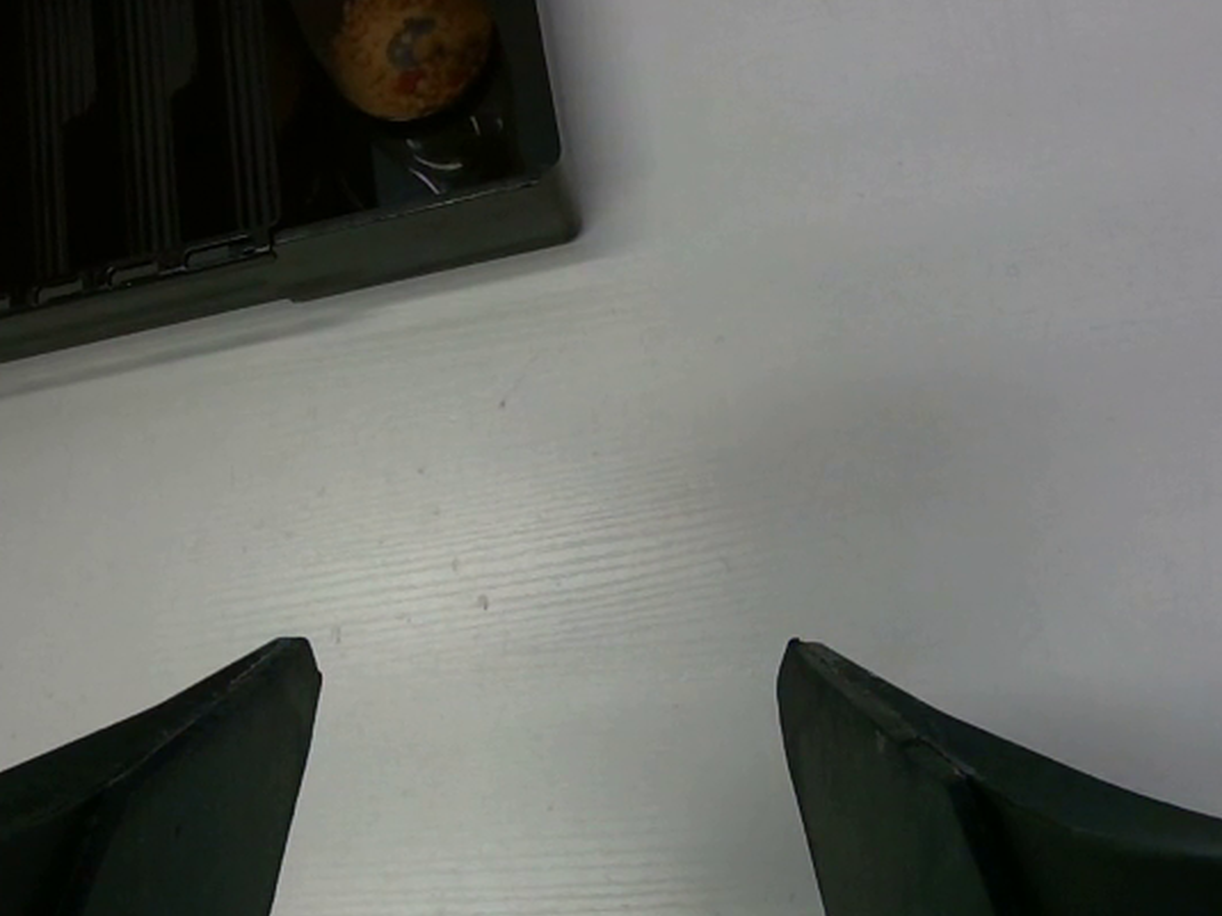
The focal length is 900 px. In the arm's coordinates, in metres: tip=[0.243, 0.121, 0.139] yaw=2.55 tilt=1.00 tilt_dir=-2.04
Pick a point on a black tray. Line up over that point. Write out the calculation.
Black tray: pixel (60, 165)
Going straight down, the gripper lands at: (630, 655)
Gap right in the image: about -0.214 m
Gap up in the image: about 0.186 m
Image right, in the arm's axes = (cos(yaw), sin(yaw)) = (cos(2.55), sin(2.55)) = (-0.830, 0.558)
Image up, in the arm's axes = (-sin(yaw), cos(yaw)) = (-0.558, -0.830)
Move = gap right * image right + gap up * image up = -0.214 * (-0.830, 0.558) + 0.186 * (-0.558, -0.830) = (0.074, -0.274) m
New position = tip + move = (0.243, 0.121) + (0.074, -0.274) = (0.317, -0.153) m
Length of the move = sqrt(0.074^2 + (-0.274)^2) = 0.284 m
Lined up before the move (within 0.02 m)? 0.284 >= 0.02, so no
